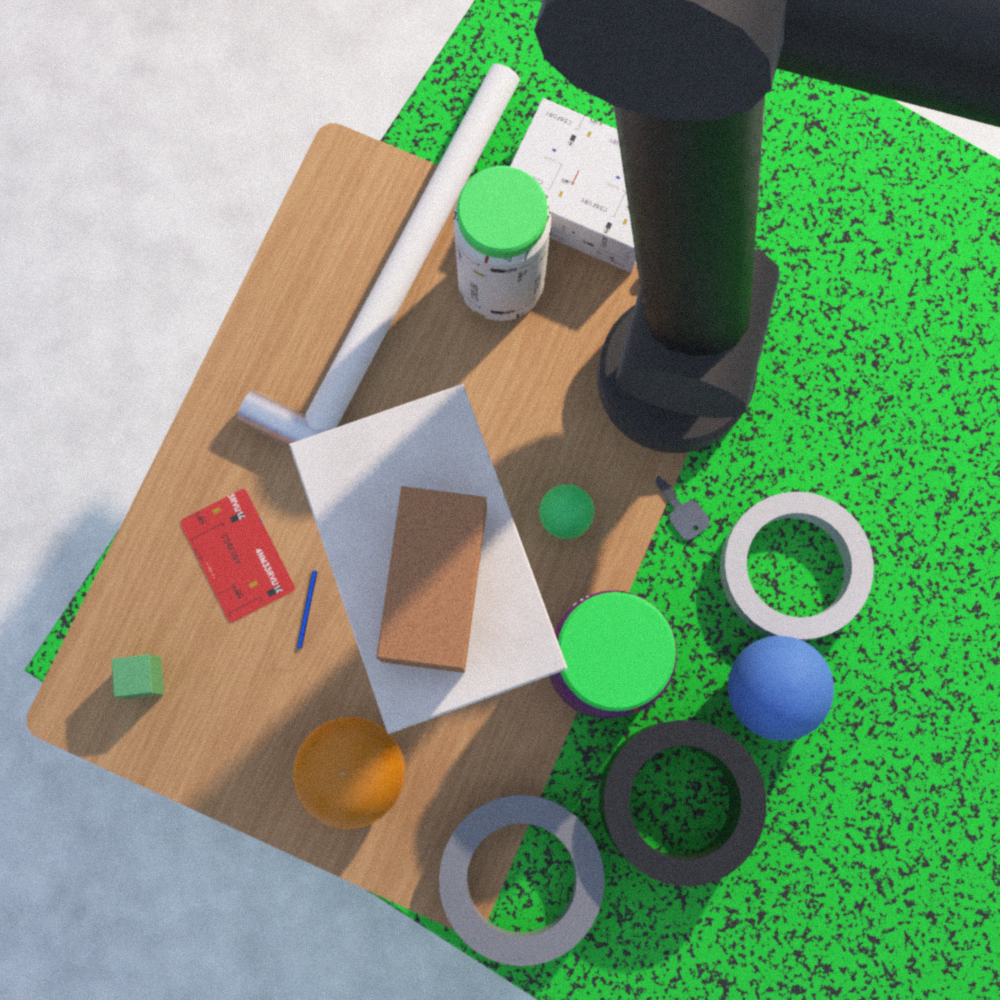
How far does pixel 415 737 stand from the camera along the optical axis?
1000 millimetres

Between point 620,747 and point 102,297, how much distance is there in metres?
1.027

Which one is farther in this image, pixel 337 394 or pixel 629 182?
pixel 337 394

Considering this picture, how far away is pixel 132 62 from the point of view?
1771 mm

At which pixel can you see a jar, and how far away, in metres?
(501, 242), 0.910 metres

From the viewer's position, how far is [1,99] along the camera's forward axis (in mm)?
1761

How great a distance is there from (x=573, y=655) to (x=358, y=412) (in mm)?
265

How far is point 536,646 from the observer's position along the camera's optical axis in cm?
75.0

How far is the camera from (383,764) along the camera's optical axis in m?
0.936

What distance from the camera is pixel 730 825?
96.6 cm

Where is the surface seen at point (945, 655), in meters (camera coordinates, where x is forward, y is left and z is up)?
(1.012, -0.324, -0.113)

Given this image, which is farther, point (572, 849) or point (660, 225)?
point (572, 849)

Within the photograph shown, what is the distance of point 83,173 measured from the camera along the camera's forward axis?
1744 millimetres

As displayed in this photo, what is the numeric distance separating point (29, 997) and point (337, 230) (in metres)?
1.006

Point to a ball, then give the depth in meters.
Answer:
(780, 688), 0.936 meters

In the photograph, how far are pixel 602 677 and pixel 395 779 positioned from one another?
0.529ft

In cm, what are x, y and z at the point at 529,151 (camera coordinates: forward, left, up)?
(102.5, -2.2, 25.7)

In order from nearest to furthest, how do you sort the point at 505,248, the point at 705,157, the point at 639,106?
the point at 639,106 < the point at 705,157 < the point at 505,248

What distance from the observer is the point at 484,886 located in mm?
982
